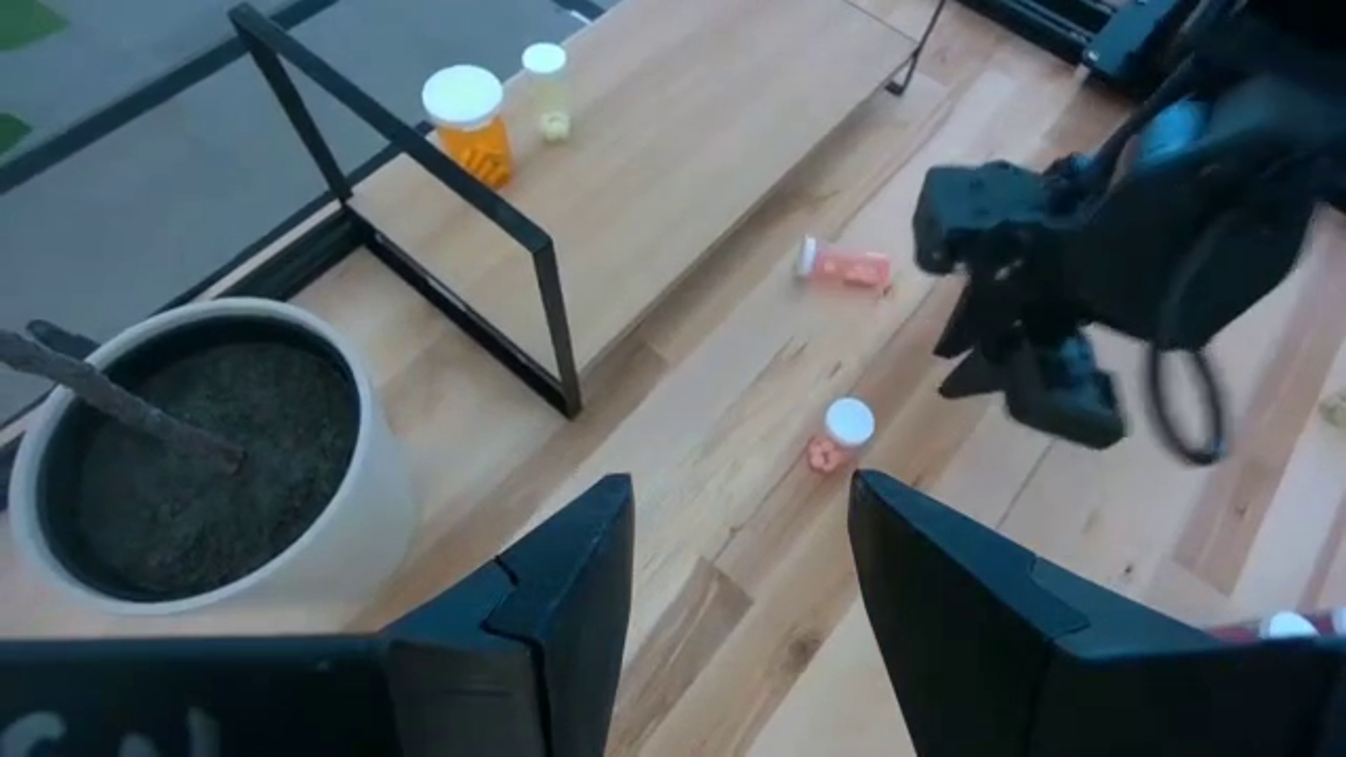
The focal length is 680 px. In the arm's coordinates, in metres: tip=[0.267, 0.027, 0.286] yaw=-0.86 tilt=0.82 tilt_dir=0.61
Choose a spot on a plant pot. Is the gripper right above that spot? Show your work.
Plant pot: pixel (160, 539)
Where the gripper would land: (643, 662)
Gap right in the image ≈ -0.204 m
Gap up in the image ≈ 0.034 m
Image right, in the arm's axes = (cos(yaw), sin(yaw)) = (cos(-0.86), sin(-0.86)) = (0.652, -0.758)
Image up, in the arm's axes = (-sin(yaw), cos(yaw)) = (0.758, 0.652)
Move = gap right × image right + gap up × image up = -0.204 × (0.652, -0.758) + 0.034 × (0.758, 0.652) = (-0.107, 0.177) m
New position = tip + move = (0.267, 0.027) + (-0.107, 0.177) = (0.160, 0.204) m
Length of the move = √((-0.107)² + 0.177²) = 0.207 m
Lined up (within 0.02 m)? 0.207 ≥ 0.02, so no
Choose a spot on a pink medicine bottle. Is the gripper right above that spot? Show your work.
Pink medicine bottle: pixel (833, 263)
Where the gripper would land: (643, 662)
Gap right in the image ≈ 0.131 m
Gap up in the image ≈ 0.272 m
Image right, in the arm's axes = (cos(yaw), sin(yaw)) = (cos(-0.86), sin(-0.86)) = (0.652, -0.758)
Image up, in the arm's axes = (-sin(yaw), cos(yaw)) = (0.758, 0.652)
Move = gap right × image right + gap up × image up = 0.131 × (0.652, -0.758) + 0.272 × (0.758, 0.652) = (0.292, 0.078) m
New position = tip + move = (0.267, 0.027) + (0.292, 0.078) = (0.559, 0.105) m
Length of the move = √(0.292² + 0.078²) = 0.302 m
Lined up (within 0.02 m)? 0.302 ≥ 0.02, so no
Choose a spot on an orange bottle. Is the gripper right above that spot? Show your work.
Orange bottle: pixel (465, 91)
Where the gripper would land: (643, 662)
Gap right in the image ≈ -0.118 m
Gap up in the image ≈ 0.298 m
Image right, in the arm's axes = (cos(yaw), sin(yaw)) = (cos(-0.86), sin(-0.86)) = (0.652, -0.758)
Image up, in the arm's axes = (-sin(yaw), cos(yaw)) = (0.758, 0.652)
Move = gap right × image right + gap up × image up = -0.118 × (0.652, -0.758) + 0.298 × (0.758, 0.652) = (0.149, 0.284) m
New position = tip + move = (0.267, 0.027) + (0.149, 0.284) = (0.416, 0.311) m
Length of the move = √(0.149² + 0.284²) = 0.321 m
Lined up (within 0.02 m)? 0.321 ≥ 0.02, so no
